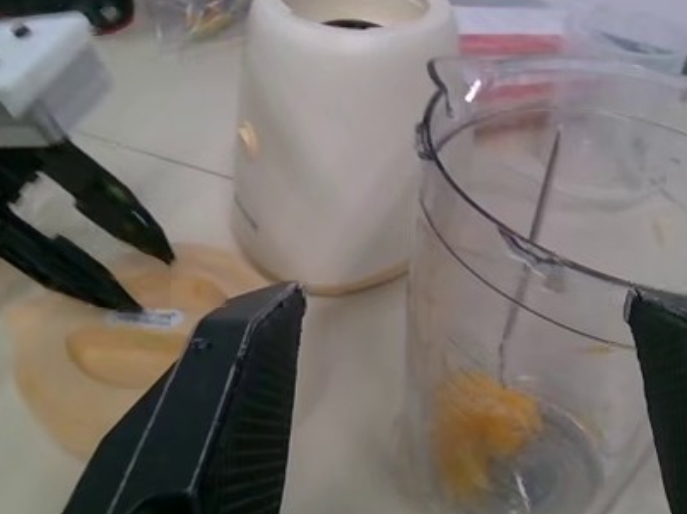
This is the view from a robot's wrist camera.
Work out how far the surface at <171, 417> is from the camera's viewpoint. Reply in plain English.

Looking through the camera, the surface at <171, 417> is about 65 millimeters away.

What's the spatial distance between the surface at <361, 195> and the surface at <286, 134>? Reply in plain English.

As the crow flies, the surface at <361, 195> to the surface at <286, 134> is 51 millimeters.

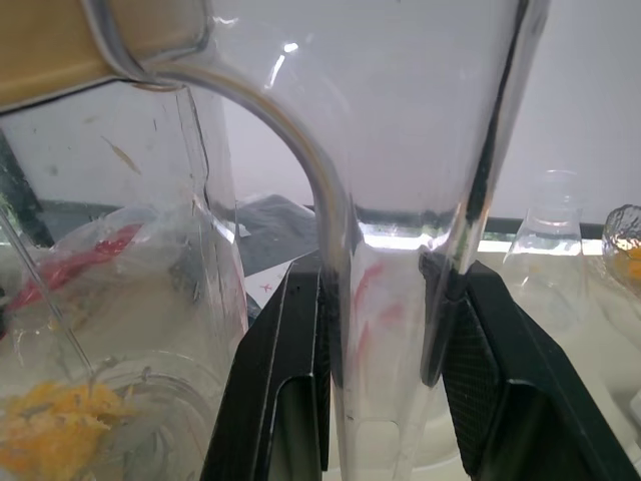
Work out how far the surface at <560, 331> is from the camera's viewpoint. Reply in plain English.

Looking through the camera, the surface at <560, 331> is about 392 millimeters away.

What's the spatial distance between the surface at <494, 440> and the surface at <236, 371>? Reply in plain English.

As the crow flies, the surface at <494, 440> to the surface at <236, 371> is 42 millimeters.

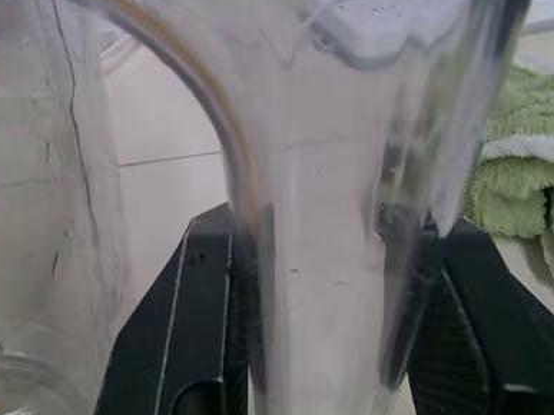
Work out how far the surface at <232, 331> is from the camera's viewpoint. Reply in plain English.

Looking through the camera, the surface at <232, 331> is about 64 millimeters away.

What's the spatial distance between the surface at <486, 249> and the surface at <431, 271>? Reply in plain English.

As the crow flies, the surface at <486, 249> to the surface at <431, 271> is 9 millimeters.

